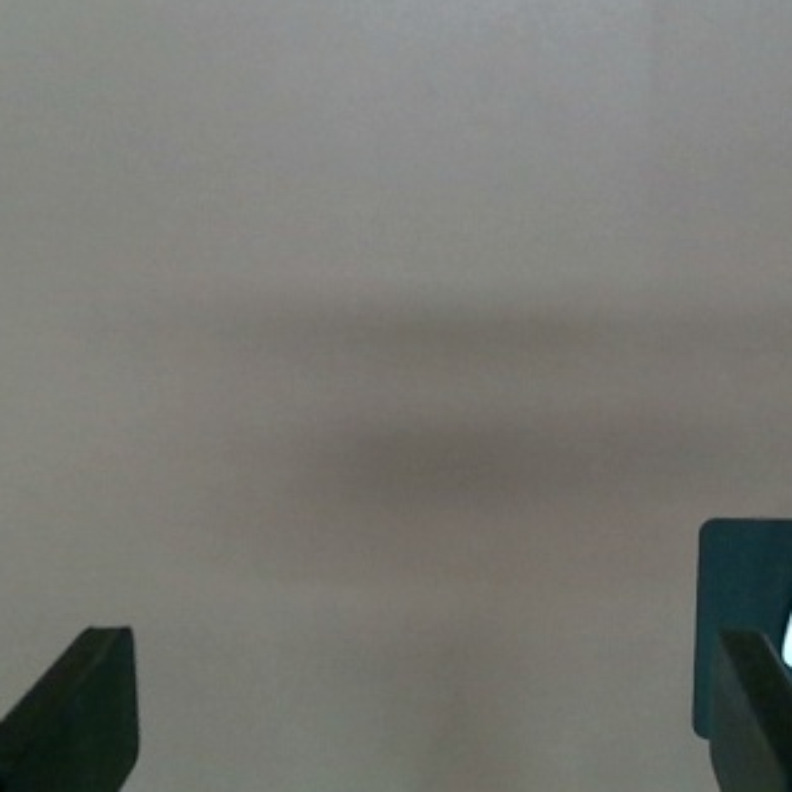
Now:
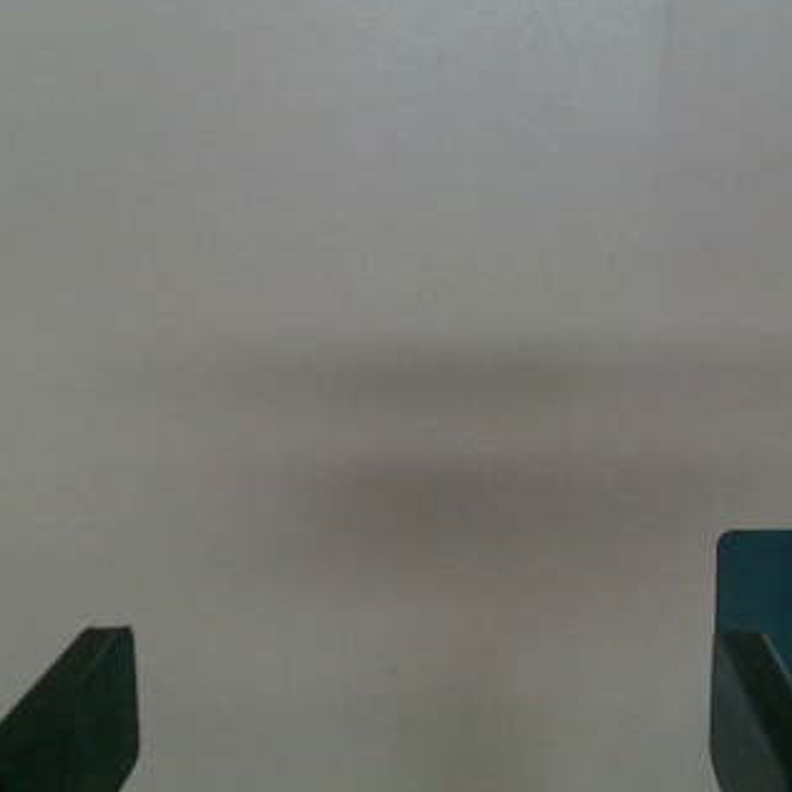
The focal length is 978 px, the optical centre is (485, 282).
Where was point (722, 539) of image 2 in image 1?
[704, 527]
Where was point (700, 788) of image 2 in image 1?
[679, 766]
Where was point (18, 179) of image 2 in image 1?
[12, 168]
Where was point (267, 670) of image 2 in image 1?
[259, 648]
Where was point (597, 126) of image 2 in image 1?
[585, 121]
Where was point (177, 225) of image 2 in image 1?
[169, 214]
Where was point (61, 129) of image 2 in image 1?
[54, 118]
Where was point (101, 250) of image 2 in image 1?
[94, 238]
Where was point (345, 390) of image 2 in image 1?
[335, 379]
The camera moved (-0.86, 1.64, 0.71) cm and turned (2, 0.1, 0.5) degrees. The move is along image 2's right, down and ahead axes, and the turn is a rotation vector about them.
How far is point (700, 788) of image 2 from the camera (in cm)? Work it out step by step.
Match in image 1: (679, 766)
Lens distortion: small
Without the rotation = (679, 766) rotated by (-2, -0.1, -0.5) degrees = (685, 807)
Disparity in y = 807 - 788 = 19 px
Pixels from centre = 807 - 282 = 525 px
Depth = (focal length · move down - pixels from centre · move ahead) / disparity = (978 · 1.64 - 525 · 0.71) / 19 = (1603.92 - 372.75) / 19 = 1231.17 / 19 = 64.8 cm
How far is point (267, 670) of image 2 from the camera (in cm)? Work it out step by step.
Match in image 1: (259, 648)
Lens distortion: small
Without the rotation = (259, 648) rotated by (-2, -0.1, -0.5) degrees = (257, 690)
Disparity in y = 690 - 670 = 20 px
Pixels from centre = 690 - 282 = 408 px
Depth = (focal length · move down - pixels from centre · move ahead) / disparity = (978 · 1.64 - 408 · 0.71) / 20 = (1603.92 - 289.68) / 20 = 1314.24 / 20 = 65.7 cm
